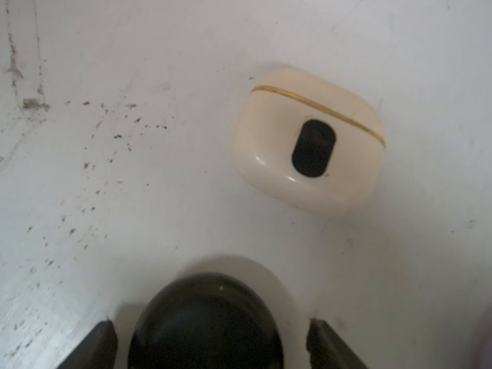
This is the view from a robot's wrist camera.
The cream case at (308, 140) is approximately 5.1 cm in width.
